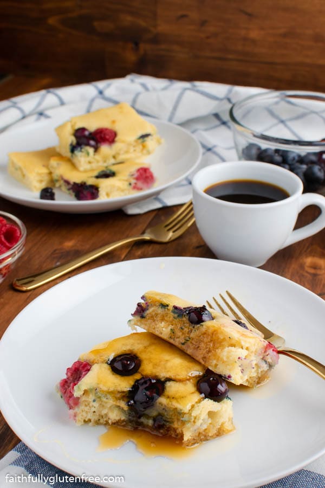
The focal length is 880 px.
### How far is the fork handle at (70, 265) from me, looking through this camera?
56.2 cm

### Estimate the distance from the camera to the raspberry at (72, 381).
44.1 cm

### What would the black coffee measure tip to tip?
5.5 cm

